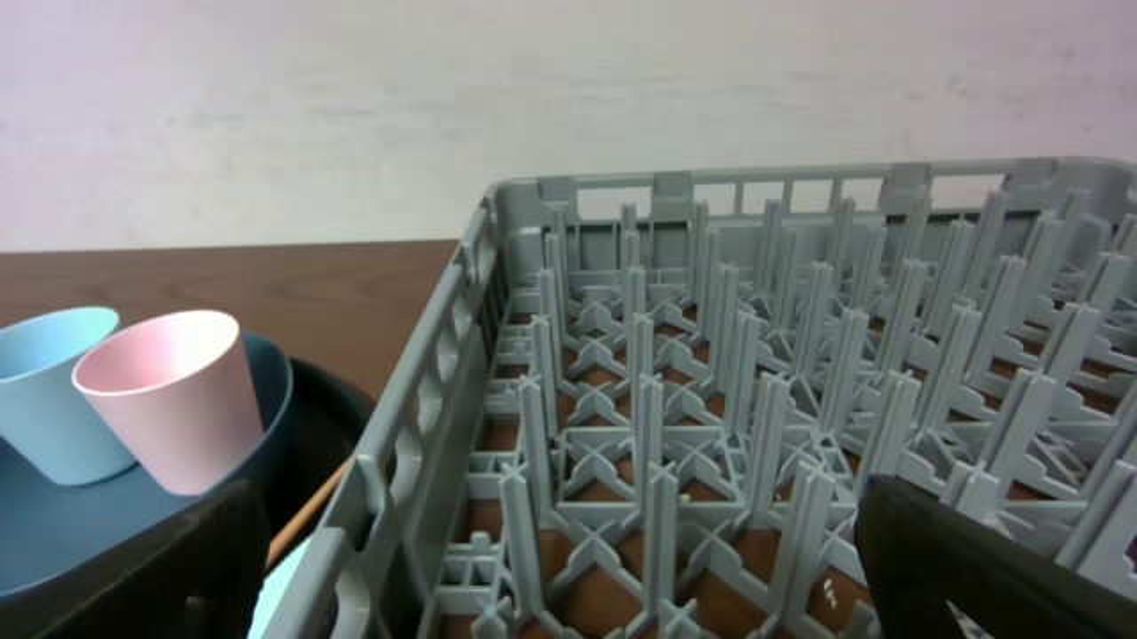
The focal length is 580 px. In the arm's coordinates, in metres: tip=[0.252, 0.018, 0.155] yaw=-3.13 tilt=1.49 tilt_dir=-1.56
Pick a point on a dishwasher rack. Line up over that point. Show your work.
Dishwasher rack: pixel (713, 355)
Going straight down, the gripper lands: below the image
Gap right in the image ≈ 0.085 m
Gap up in the image ≈ 0.246 m
Image right, in the arm's axes = (cos(yaw), sin(yaw)) = (cos(-3.13), sin(-3.13)) = (-1.000, -0.012)
Image up, in the arm's axes = (-sin(yaw), cos(yaw)) = (0.012, -1.000)
Move = gap right · image right + gap up · image up = 0.085 · (-1.000, -0.012) + 0.246 · (0.012, -1.000) = (-0.082, -0.247) m
Goal = tip + move = (0.252, 0.018) + (-0.082, -0.247) = (0.170, -0.229) m
Distance to move = √((-0.082)² + (-0.247)²) = 0.260 m
Lined up before the move (within 0.02 m)? 0.260 ≥ 0.02, so no
